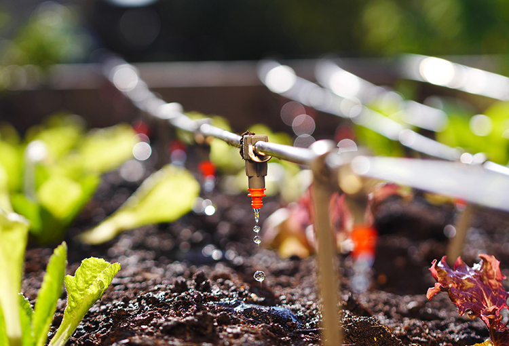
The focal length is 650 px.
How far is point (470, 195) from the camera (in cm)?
19.7
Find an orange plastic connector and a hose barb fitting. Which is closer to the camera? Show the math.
Orange plastic connector: pixel (364, 240), depth ≈ 27.4 cm
Hose barb fitting: pixel (254, 167), depth ≈ 24.8 cm
Depths: 24.8 < 27.4
Closer: hose barb fitting
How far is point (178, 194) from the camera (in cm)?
36.2
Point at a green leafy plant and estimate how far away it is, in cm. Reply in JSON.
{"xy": [150, 204], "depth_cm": 36.8}
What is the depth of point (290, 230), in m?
0.395
